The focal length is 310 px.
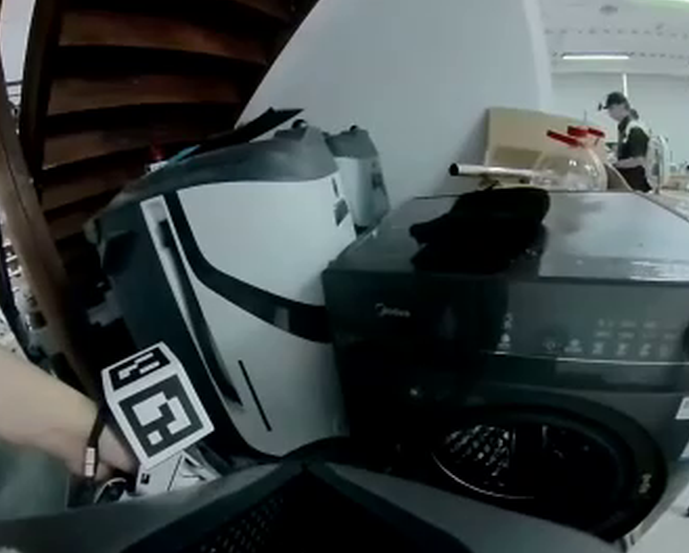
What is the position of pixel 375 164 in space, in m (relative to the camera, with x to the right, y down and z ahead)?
(0.146, -0.509, 1.425)

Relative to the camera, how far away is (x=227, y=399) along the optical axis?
0.76 metres

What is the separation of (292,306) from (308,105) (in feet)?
4.72

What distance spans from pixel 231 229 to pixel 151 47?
3.311ft

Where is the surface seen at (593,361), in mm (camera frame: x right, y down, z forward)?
(284, 89, 307)

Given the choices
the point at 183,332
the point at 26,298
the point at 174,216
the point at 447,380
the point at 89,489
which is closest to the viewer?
the point at 89,489

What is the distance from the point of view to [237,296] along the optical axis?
0.66m

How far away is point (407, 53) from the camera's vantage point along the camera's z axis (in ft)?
4.65

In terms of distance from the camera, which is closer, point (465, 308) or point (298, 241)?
point (465, 308)

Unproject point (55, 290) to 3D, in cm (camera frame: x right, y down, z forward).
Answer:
(-122.8, 2.9, 104.6)

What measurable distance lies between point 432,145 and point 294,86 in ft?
2.71

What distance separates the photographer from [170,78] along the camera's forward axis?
4.205ft

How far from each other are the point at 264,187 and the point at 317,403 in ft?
1.76

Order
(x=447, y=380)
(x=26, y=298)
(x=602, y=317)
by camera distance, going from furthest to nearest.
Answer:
(x=26, y=298)
(x=447, y=380)
(x=602, y=317)

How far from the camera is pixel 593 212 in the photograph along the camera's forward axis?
48.8 centimetres

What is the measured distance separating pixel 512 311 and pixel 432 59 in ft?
5.06

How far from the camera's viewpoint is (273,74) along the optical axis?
1662mm

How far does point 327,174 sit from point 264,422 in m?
0.66

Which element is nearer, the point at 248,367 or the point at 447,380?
the point at 447,380

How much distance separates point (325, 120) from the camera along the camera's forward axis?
1700 mm

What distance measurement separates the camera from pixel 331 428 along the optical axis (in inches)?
31.70

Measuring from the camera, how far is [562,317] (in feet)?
1.02

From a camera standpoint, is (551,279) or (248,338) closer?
(551,279)
